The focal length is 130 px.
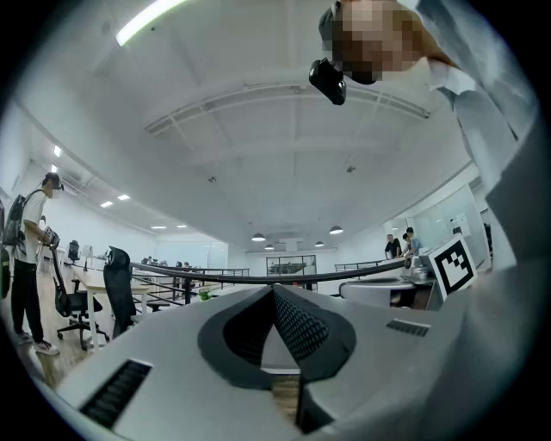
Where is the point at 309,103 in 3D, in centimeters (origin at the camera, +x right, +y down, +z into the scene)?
(60.0, -205.0, 179.2)

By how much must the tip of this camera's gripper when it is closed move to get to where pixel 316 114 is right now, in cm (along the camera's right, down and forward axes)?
(76.6, -204.2, 188.8)

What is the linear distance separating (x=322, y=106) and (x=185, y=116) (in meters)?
2.438

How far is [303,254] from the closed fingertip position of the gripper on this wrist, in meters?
7.333

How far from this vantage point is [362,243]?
5144mm

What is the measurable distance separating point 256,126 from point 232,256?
5.621m

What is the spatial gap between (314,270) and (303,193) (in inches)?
173.81

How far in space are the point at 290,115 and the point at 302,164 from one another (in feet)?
4.691

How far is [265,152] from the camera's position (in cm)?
290.6

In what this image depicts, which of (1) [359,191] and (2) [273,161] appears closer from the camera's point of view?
(2) [273,161]

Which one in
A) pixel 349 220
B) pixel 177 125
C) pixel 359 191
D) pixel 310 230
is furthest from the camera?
pixel 310 230

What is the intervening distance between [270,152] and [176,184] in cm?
242.3

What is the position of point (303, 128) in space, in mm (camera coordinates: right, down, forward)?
(575, -1872, 2307)

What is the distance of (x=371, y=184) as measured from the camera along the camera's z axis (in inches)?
151.01

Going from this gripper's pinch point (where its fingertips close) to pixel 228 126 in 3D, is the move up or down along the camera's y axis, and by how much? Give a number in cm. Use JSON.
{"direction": "up", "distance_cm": 191.5}

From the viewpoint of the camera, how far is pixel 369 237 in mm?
4645

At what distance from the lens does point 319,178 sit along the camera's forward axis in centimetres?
382.0

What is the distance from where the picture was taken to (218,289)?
4.677 m

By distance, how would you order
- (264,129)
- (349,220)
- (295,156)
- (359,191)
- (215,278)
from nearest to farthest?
(215,278), (264,129), (295,156), (359,191), (349,220)

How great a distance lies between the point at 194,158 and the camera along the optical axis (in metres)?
2.793

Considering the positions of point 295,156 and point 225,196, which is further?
point 225,196

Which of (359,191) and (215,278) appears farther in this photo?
(359,191)

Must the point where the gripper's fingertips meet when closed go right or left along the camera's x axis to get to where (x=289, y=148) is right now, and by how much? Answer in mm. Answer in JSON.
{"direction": "right", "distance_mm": 327}

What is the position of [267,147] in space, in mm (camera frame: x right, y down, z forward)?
(-185, -1672, 2765)

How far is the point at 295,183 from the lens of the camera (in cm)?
408.3

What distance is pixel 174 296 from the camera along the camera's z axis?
2486 millimetres

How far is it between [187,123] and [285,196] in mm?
3710
